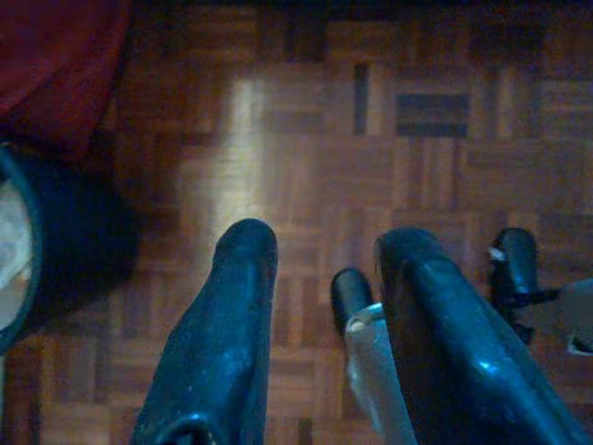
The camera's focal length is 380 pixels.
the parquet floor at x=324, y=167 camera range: 66.3 cm
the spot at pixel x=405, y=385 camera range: 8.0 cm
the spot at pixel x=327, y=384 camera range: 67.4 cm
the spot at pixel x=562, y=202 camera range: 63.2 cm
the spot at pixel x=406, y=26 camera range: 63.8 cm
